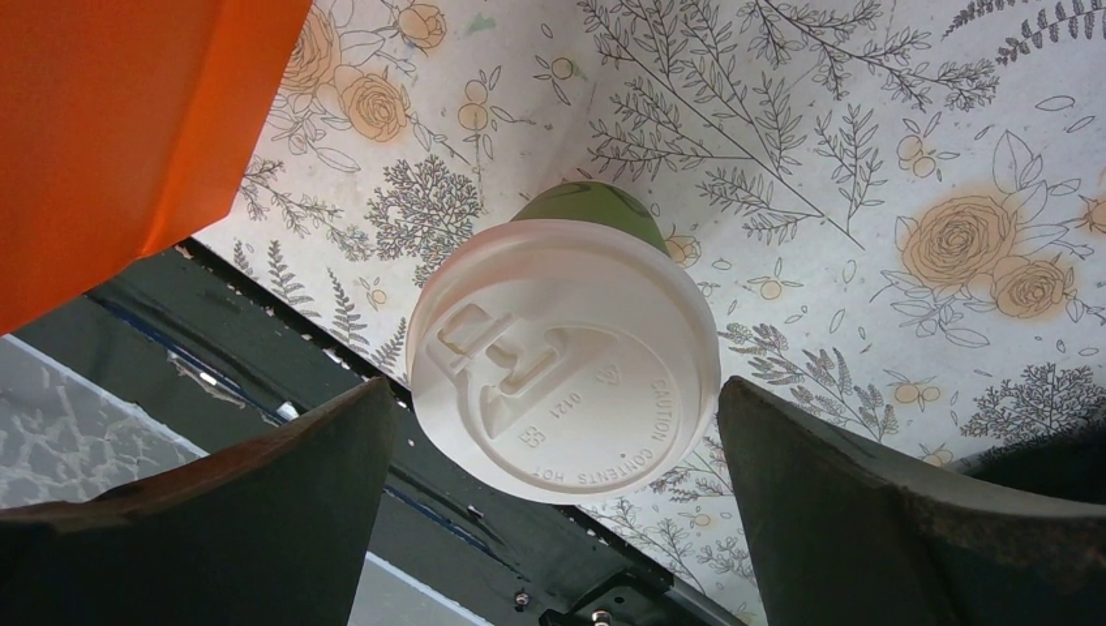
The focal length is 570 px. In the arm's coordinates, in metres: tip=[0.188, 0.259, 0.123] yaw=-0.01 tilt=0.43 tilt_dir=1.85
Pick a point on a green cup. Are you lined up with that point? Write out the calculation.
Green cup: at (586, 201)
Spot straight below the gripper: (556, 385)
Gap right in the image ≈ 0.000 m
Gap up in the image ≈ 0.027 m
Image right, in the arm's axes = (cos(yaw), sin(yaw)) = (cos(-0.01), sin(-0.01)) = (1.000, -0.010)
Image up, in the arm's axes = (-sin(yaw), cos(yaw)) = (0.010, 1.000)
Move = gap right * image right + gap up * image up = 0.000 * (1.000, -0.010) + 0.027 * (0.010, 1.000) = (0.000, 0.027) m
Target = tip + move = (0.188, 0.259) + (0.000, 0.027) = (0.188, 0.286) m
Distance to move = sqrt(0.000^2 + 0.027^2) = 0.027 m
Lined up (within 0.02 m)? 0.027 >= 0.02, so no
